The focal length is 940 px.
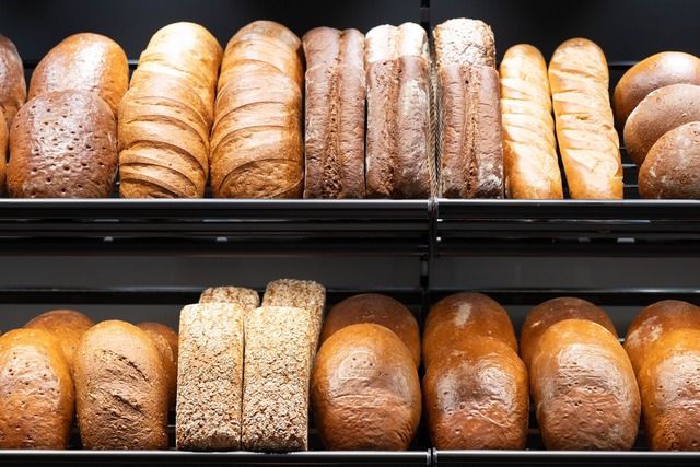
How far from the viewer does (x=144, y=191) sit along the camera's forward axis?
2.17 metres

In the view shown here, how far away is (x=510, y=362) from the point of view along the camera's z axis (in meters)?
2.11

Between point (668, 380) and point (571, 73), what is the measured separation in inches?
32.4

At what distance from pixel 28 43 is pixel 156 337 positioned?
40.6 inches

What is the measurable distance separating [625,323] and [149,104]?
1455 mm

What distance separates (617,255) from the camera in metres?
2.23

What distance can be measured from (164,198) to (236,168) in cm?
18

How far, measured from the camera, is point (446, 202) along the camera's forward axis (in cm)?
202

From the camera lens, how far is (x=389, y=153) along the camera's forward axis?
2.12 meters

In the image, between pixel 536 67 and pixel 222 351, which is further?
pixel 536 67

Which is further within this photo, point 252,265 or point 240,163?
point 252,265

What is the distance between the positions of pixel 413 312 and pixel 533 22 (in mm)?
894

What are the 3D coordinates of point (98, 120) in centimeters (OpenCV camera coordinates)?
(-60, -27, 224)

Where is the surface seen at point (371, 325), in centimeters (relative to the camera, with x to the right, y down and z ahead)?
(5, 22, 222)

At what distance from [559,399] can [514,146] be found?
0.60 meters

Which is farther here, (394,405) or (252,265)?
(252,265)

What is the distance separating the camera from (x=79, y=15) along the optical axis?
2.73 metres

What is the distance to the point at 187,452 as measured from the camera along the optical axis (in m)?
1.96

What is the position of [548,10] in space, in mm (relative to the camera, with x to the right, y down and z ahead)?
(565, -635, 2688)

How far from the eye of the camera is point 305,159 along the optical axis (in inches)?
85.0

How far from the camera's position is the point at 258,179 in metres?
2.17
